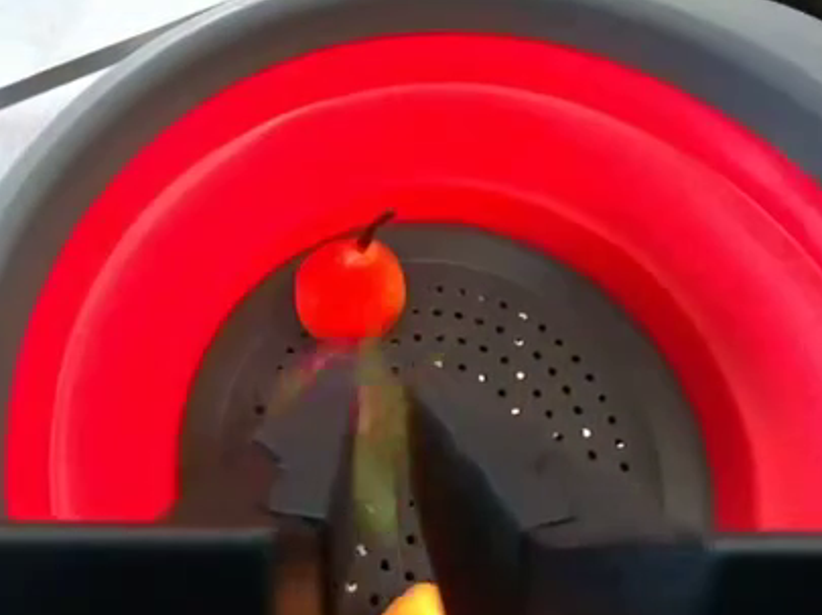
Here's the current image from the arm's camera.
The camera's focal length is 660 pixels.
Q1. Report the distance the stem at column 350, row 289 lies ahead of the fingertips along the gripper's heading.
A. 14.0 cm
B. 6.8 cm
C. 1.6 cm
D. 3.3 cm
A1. B. 6.8 cm

